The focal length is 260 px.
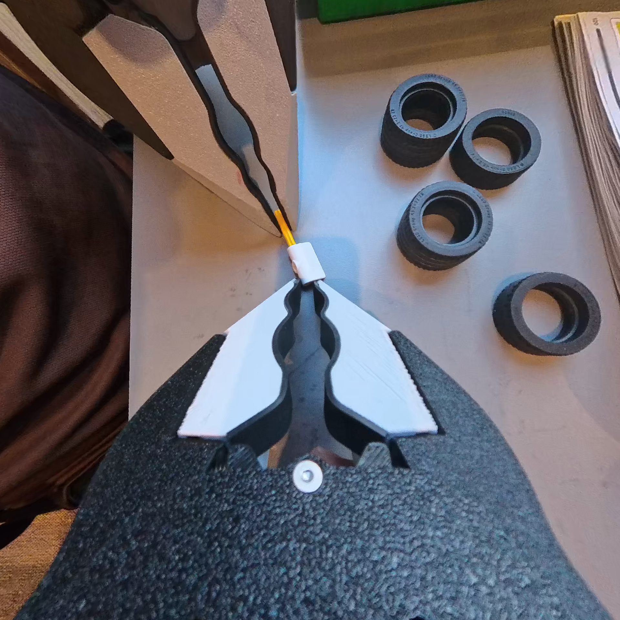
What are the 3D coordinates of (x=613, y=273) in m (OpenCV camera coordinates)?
(0.166, -0.020, 0.143)

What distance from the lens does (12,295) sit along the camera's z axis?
0.13m

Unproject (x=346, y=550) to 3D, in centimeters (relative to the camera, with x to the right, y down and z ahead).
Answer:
(0.6, 3.9, 4.2)

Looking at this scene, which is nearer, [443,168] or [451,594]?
[451,594]

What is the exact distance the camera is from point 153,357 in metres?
0.15

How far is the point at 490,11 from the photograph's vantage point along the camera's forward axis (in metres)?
0.18

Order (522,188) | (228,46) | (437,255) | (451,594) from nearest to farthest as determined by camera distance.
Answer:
(451,594), (228,46), (437,255), (522,188)

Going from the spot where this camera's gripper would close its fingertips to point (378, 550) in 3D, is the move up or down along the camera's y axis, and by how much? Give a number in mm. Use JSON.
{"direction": "down", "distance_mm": 53}

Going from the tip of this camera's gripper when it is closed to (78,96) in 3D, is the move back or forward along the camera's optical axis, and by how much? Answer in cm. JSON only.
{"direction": "forward", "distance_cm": 40.5}

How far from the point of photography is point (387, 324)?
0.487 feet

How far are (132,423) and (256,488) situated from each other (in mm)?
38

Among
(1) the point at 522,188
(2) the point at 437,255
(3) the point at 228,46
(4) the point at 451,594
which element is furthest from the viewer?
(1) the point at 522,188

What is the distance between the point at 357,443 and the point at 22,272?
0.18 metres

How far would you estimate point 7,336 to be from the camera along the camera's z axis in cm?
12.9

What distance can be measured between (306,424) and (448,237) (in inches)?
5.30

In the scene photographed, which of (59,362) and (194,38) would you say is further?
(59,362)

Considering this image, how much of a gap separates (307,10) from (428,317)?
0.765ft

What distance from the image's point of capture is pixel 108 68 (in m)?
0.09

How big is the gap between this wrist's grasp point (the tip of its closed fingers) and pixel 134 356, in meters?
0.11

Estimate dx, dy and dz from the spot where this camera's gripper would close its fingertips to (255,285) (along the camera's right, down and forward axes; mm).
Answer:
(-32, -1, 5)

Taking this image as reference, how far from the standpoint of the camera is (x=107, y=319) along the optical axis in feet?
0.55

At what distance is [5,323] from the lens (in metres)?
0.13

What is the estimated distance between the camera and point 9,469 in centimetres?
15.4

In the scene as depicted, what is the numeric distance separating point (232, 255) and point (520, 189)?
0.18 meters

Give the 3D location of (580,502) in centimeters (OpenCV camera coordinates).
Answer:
(13.2, 9.4, 12.7)

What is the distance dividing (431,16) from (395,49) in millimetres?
35

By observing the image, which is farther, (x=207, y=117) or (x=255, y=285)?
(x=255, y=285)
